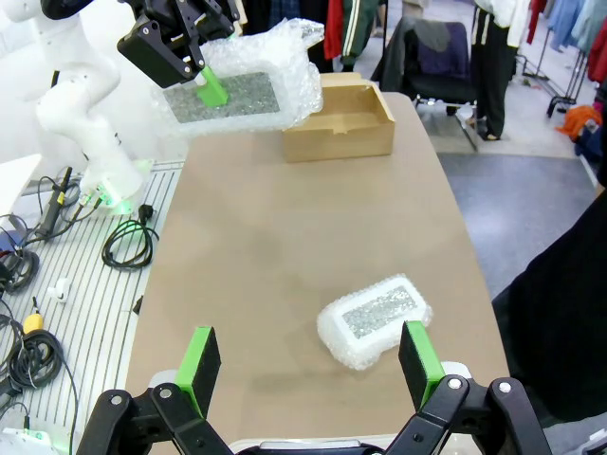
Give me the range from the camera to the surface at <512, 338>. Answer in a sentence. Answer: The distance from the camera to the surface at <512, 338> is 62.5 cm.
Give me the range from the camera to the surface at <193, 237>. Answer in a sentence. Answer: The distance from the camera to the surface at <193, 237> is 64.2 cm.
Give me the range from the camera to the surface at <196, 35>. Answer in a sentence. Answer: The distance from the camera to the surface at <196, 35> is 23.2 cm.
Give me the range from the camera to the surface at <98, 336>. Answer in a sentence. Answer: The distance from the camera to the surface at <98, 336> is 65.3 cm.
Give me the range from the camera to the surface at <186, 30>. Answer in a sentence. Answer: The distance from the camera to the surface at <186, 30> is 21.8 cm.
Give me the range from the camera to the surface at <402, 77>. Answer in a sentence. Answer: The distance from the camera to the surface at <402, 77> is 208.3 cm.
